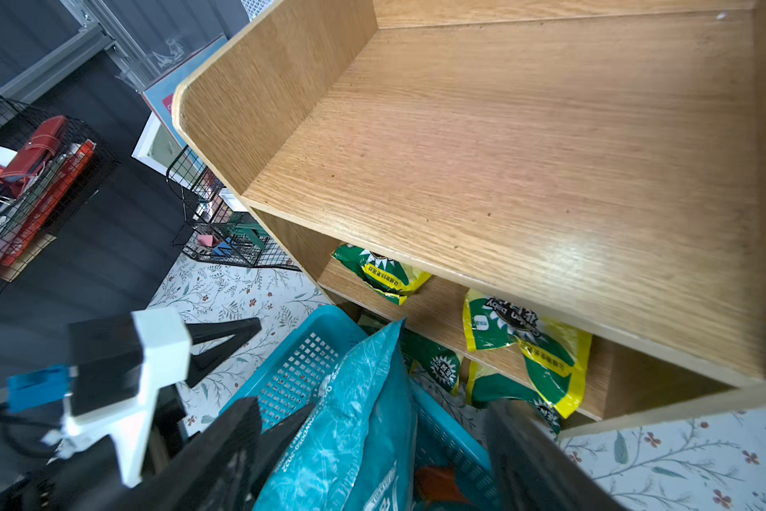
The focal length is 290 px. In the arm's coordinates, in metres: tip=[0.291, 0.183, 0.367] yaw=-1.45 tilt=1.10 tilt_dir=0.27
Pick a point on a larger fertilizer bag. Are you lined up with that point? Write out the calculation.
Larger fertilizer bag: at (346, 462)
Where the gripper would land if it went straight down: (446, 454)
Gap right in the picture ≈ -0.039 m
Gap up in the picture ≈ -0.011 m
Picture right, in the arm's axes = (cos(yaw), sin(yaw)) = (cos(-1.45), sin(-1.45)) = (0.121, -0.993)
Picture up, in the arm's axes = (-sin(yaw), cos(yaw)) = (0.993, 0.121)
Move = gap right * picture right + gap up * picture up = -0.039 * (0.121, -0.993) + (-0.011) * (0.993, 0.121) = (-0.016, 0.037) m
Goal = tip + move = (0.291, 0.183) + (-0.016, 0.037) = (0.275, 0.220) m
Distance to move = sqrt((-0.016)^2 + 0.037^2) = 0.040 m
Lined up (within 0.02 m)? 0.040 >= 0.02, so no
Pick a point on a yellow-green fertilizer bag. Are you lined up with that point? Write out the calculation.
Yellow-green fertilizer bag: at (394, 279)
Where the gripper would land if it went straight down: (446, 454)
Gap right in the picture ≈ -0.024 m
Gap up in the picture ≈ 0.135 m
Picture right, in the arm's axes = (cos(yaw), sin(yaw)) = (cos(-1.45), sin(-1.45)) = (0.121, -0.993)
Picture up, in the arm's axes = (-sin(yaw), cos(yaw)) = (0.993, 0.121)
Move = gap right * picture right + gap up * picture up = -0.024 * (0.121, -0.993) + 0.135 * (0.993, 0.121) = (0.131, 0.040) m
Goal = tip + move = (0.291, 0.183) + (0.131, 0.040) = (0.422, 0.223) m
Distance to move = sqrt(0.131^2 + 0.040^2) = 0.137 m
Lined up (within 0.02 m)? 0.137 >= 0.02, so no
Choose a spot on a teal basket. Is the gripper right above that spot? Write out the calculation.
Teal basket: at (312, 350)
Where the gripper would land if it went straight down: (446, 454)
Gap right in the picture ≈ -0.178 m
Gap up in the picture ≈ 0.118 m
Picture right, in the arm's axes = (cos(yaw), sin(yaw)) = (cos(-1.45), sin(-1.45)) = (0.121, -0.993)
Picture up, in the arm's axes = (-sin(yaw), cos(yaw)) = (0.993, 0.121)
Move = gap right * picture right + gap up * picture up = -0.178 * (0.121, -0.993) + 0.118 * (0.993, 0.121) = (0.096, 0.191) m
Goal = tip + move = (0.291, 0.183) + (0.096, 0.191) = (0.387, 0.374) m
Distance to move = sqrt(0.096^2 + 0.191^2) = 0.214 m
Lined up (within 0.02 m)? 0.214 >= 0.02, so no
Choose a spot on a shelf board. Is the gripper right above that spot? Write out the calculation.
Shelf board: at (536, 158)
Where the gripper would land if it went straight down: (446, 454)
Gap right in the picture ≈ 0.092 m
Gap up in the picture ≈ 0.135 m
Picture right, in the arm's axes = (cos(yaw), sin(yaw)) = (cos(-1.45), sin(-1.45)) = (0.121, -0.993)
Picture up, in the arm's axes = (-sin(yaw), cos(yaw)) = (0.993, 0.121)
Move = gap right * picture right + gap up * picture up = 0.092 * (0.121, -0.993) + 0.135 * (0.993, 0.121) = (0.145, -0.075) m
Goal = tip + move = (0.291, 0.183) + (0.145, -0.075) = (0.436, 0.108) m
Distance to move = sqrt(0.145^2 + (-0.075)^2) = 0.163 m
Lined up (within 0.02 m)? 0.163 >= 0.02, so no
